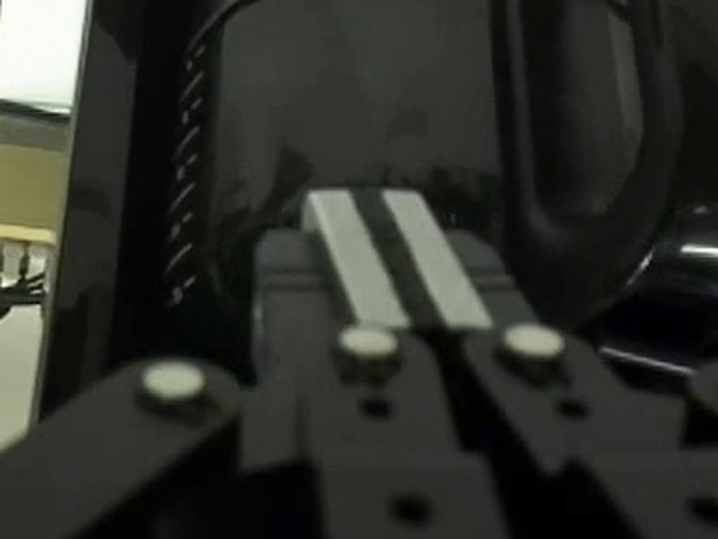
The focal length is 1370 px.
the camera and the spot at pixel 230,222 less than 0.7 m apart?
Yes.
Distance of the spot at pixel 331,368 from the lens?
Approximately 0.130 m.
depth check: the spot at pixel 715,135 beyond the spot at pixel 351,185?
No.
